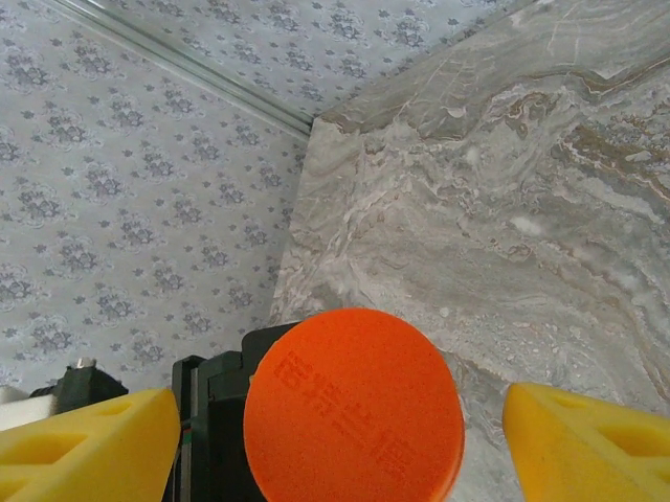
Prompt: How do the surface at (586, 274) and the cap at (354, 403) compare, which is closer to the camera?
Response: The cap at (354, 403) is closer.

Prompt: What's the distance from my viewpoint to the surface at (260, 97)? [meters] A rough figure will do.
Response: Maybe 0.75 meters.

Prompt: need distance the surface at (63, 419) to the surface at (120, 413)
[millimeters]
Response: Approximately 10 millimeters.

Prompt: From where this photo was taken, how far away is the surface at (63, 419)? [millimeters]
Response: Approximately 75 millimeters.

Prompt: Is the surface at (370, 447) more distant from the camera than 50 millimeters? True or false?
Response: true

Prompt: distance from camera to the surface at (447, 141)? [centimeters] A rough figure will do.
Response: Estimated at 48 centimeters.

